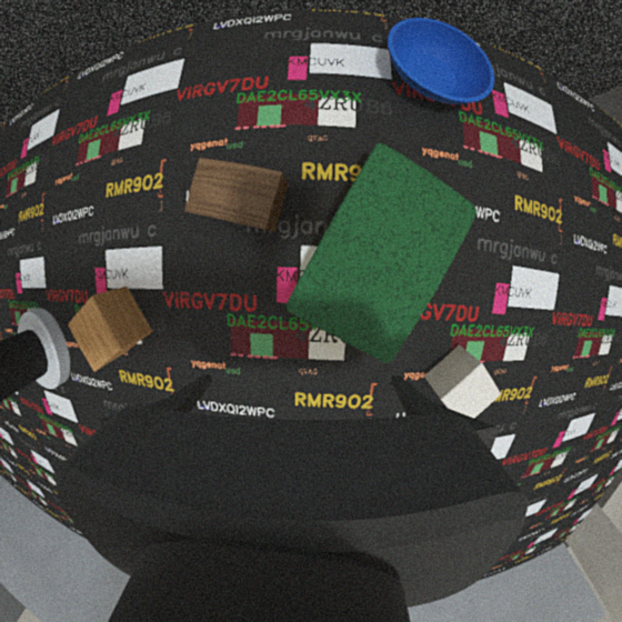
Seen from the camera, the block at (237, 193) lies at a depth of 14.2 cm.
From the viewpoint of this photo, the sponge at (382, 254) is 14.8 cm away.
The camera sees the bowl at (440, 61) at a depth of 13.4 cm.
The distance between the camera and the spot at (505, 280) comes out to 17.7 cm.
